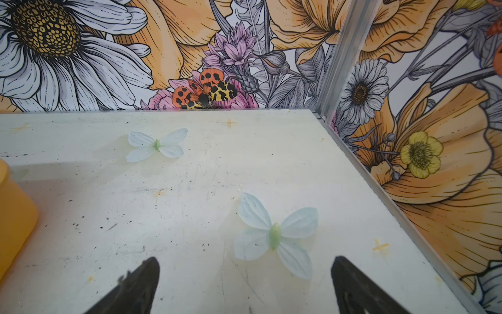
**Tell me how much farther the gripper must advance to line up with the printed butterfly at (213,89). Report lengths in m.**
0.385

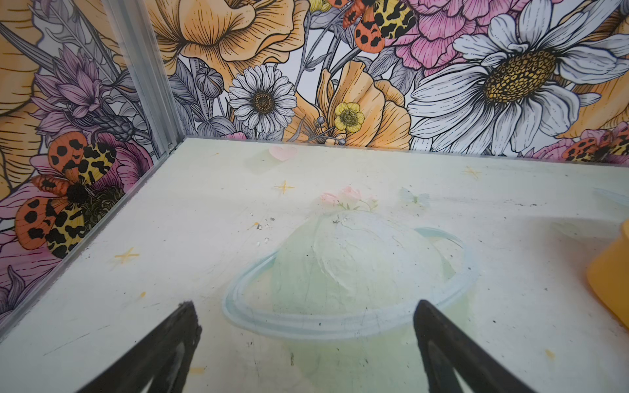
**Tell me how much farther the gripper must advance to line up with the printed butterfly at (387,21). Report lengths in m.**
0.363

